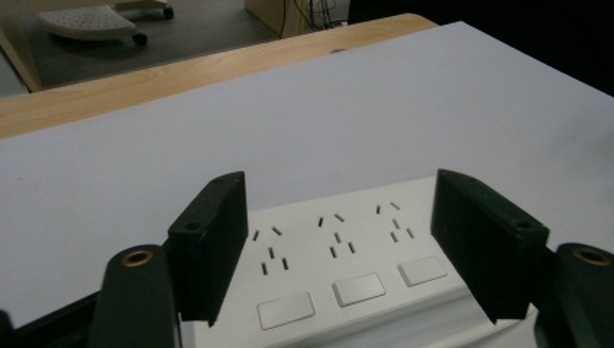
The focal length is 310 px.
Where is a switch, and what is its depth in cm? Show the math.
Pixel: (287, 309)
Endpoints: (259, 317), (312, 303)
Apparent span = sqrt((312 - 259)^2 + (317 - 303)^2) = 55 px
Physical span ≈ 3.0 cm
Distance from the camera = focal length * physical span / apparent span = 310 * 3.0 / 55 = 16.9 cm
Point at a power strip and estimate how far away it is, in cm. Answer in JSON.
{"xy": [343, 267], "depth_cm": 19.0}
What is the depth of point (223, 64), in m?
0.41
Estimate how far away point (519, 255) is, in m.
0.07
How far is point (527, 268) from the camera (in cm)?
7.1
